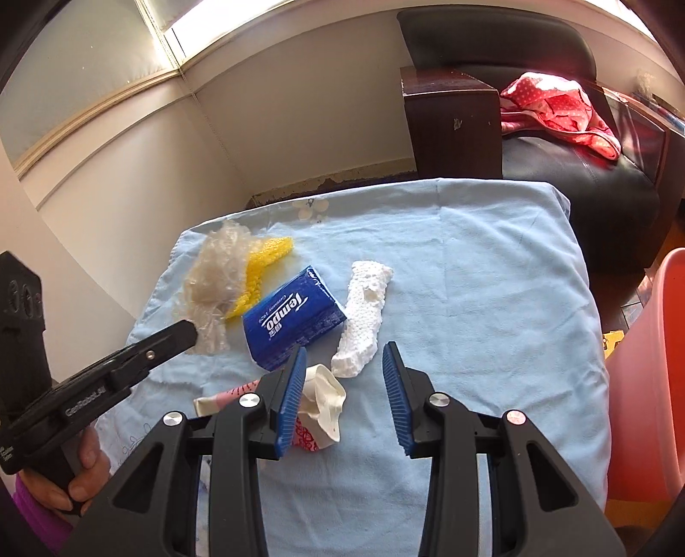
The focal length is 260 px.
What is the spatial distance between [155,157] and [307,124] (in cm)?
70.2

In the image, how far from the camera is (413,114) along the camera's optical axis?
0.394 m

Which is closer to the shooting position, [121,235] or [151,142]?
[121,235]

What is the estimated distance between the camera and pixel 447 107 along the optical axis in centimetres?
36.7

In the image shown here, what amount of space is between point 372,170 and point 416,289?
1.189 m

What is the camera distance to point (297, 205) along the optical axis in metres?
0.312

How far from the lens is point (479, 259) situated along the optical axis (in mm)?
197

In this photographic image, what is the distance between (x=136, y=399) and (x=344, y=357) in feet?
0.852

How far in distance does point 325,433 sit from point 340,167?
4.302ft

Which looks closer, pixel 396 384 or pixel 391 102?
pixel 396 384

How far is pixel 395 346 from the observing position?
4.54 inches

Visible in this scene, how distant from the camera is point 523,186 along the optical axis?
0.212 m

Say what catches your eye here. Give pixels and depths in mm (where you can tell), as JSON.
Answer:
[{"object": "pink plastic bucket", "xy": [646, 385]}, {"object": "white foam sleeve", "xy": [363, 317], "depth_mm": 188}, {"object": "crushed red-and-white paper cup", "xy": [319, 405], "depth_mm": 134}]

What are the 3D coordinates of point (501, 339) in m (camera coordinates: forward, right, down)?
(0.152, 0.106, 0.038)

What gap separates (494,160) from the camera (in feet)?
1.369

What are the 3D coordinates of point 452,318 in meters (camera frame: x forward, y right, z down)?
(0.176, 0.078, 0.025)

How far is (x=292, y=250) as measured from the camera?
0.280 metres

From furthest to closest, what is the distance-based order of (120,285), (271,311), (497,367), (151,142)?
(151,142), (120,285), (271,311), (497,367)
